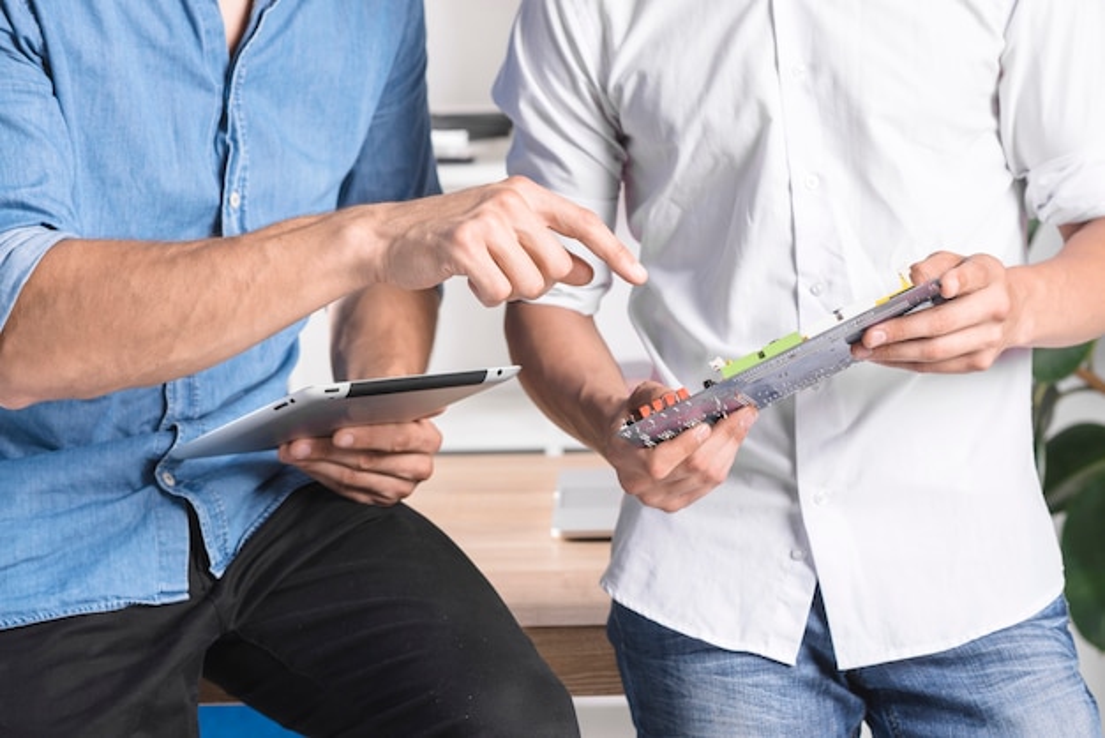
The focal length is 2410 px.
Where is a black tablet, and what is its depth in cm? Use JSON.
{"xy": [341, 408], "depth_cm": 165.7}
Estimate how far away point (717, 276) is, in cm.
170.5
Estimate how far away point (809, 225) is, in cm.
166.7
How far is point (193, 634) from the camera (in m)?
1.705
